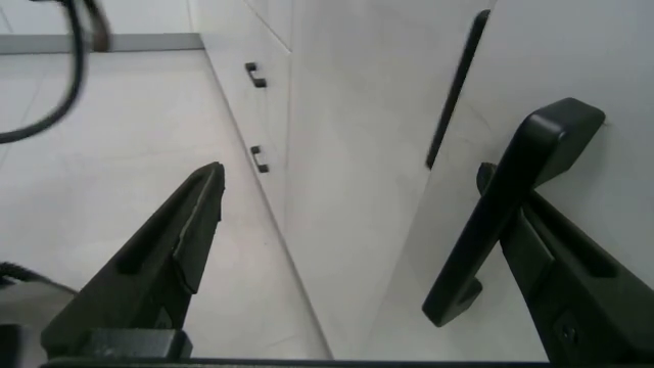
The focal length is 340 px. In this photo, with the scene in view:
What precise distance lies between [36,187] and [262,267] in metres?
0.744

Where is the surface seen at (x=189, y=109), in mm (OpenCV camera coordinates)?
(-579, -316, 1419)

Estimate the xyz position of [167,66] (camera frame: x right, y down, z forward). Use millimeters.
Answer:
(-831, -615, 1742)

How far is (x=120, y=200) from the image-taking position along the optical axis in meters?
0.980

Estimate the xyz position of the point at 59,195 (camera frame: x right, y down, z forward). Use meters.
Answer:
(-0.781, 0.035, 0.972)

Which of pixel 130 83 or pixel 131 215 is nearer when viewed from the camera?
pixel 131 215

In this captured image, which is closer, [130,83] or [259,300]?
[259,300]

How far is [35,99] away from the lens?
53.49 inches

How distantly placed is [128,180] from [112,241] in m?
0.252

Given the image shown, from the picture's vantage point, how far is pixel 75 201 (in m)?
0.960

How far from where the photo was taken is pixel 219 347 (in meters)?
0.694

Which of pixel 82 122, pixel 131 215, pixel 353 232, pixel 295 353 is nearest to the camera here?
pixel 353 232

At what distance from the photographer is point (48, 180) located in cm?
101.6

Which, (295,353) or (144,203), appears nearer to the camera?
(295,353)

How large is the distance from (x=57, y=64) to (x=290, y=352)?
1804 mm

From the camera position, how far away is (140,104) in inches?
55.55

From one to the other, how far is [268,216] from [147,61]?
131.9cm

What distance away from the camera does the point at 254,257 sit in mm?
881

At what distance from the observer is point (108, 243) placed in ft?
2.821

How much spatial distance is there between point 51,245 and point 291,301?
2.063 ft

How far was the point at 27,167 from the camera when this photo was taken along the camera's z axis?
3.463 feet

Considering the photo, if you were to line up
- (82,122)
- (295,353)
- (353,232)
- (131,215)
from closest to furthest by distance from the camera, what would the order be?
(353,232)
(295,353)
(131,215)
(82,122)

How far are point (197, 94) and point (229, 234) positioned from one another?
2.880ft
